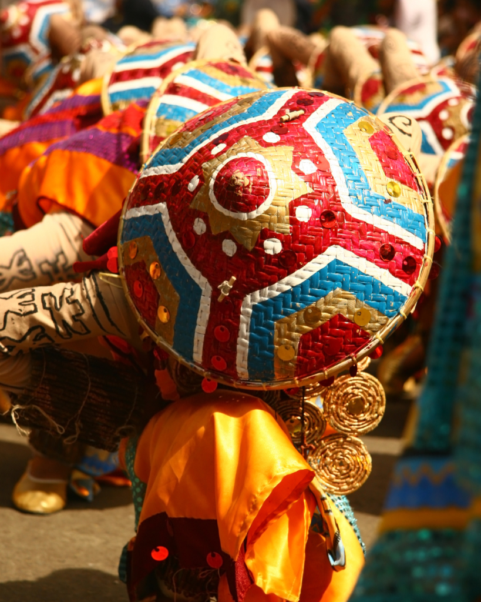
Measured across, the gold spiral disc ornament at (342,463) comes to 0.1 metres.
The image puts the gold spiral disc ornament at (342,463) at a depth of 1.8 metres.
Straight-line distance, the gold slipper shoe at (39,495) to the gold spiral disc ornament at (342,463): 0.8 metres.
